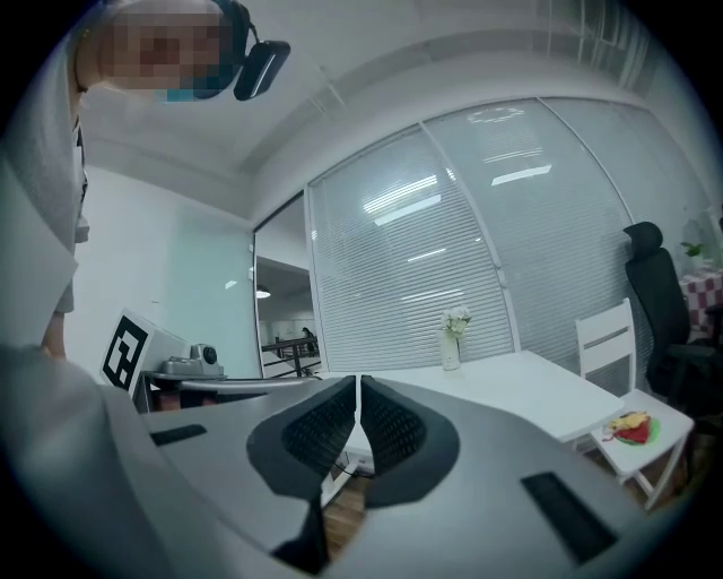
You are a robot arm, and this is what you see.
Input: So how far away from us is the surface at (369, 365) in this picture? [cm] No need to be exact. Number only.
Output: 96
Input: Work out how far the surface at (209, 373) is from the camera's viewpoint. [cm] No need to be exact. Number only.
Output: 12
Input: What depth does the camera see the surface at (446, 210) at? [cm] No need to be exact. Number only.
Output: 84
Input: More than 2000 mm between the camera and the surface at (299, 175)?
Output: no
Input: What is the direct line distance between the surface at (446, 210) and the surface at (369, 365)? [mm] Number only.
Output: 983
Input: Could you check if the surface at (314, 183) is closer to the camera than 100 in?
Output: yes
